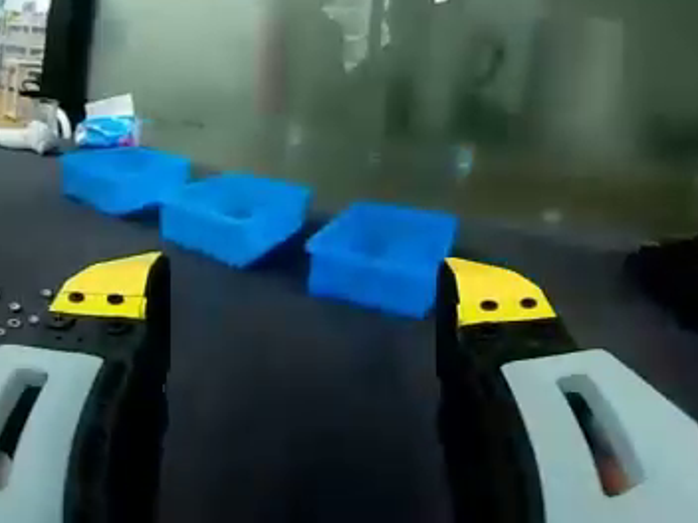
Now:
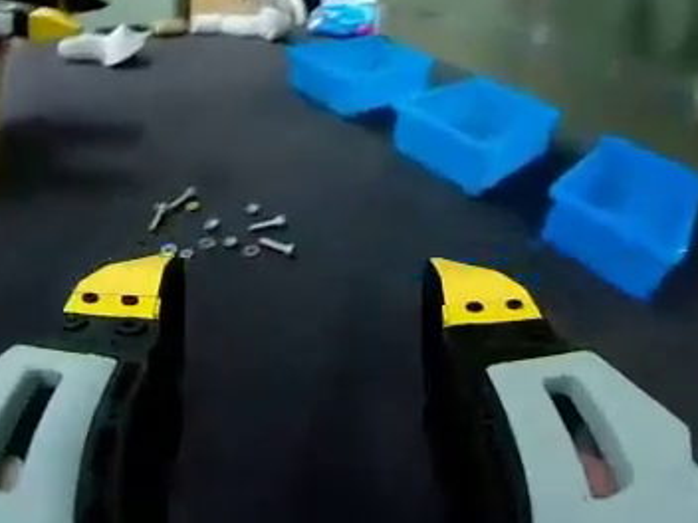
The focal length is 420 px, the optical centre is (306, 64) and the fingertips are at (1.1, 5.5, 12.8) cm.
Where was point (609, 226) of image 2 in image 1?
[370, 266]
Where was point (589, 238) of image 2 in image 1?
[353, 278]
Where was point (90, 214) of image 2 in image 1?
out of view
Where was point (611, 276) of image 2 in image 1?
[387, 304]
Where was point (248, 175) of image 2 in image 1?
[38, 265]
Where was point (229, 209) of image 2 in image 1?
[26, 294]
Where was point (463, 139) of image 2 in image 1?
[225, 220]
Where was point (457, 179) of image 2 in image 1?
[222, 257]
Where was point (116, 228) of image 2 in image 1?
out of view
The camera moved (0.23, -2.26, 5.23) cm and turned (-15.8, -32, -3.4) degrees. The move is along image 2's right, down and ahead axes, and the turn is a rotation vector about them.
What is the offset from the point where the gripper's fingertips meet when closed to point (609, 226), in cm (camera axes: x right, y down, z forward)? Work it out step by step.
In image 1: (370, 266)
Lens distortion: too large to triangulate
Estimated depth ≈ 21.8 cm
Right of the camera ≈ 21.0 cm
Down from the camera ≈ 11.3 cm
Offset = (right, down, depth) - fingertips = (21.0, 11.3, 21.8) - (1.1, 5.5, 12.8) = (19.9, 5.8, 9.0) cm
Between the fingers? no
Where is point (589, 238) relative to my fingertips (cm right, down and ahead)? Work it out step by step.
In image 1: (353, 278)
Lens distortion: too large to triangulate
Estimated depth ≈ 23.3 cm
Right of the camera ≈ 20.5 cm
Down from the camera ≈ 12.6 cm
Offset = (right, down, depth) - fingertips = (20.5, 12.6, 23.3) - (1.1, 5.5, 12.8) = (19.4, 7.1, 10.5) cm
Between the fingers? no
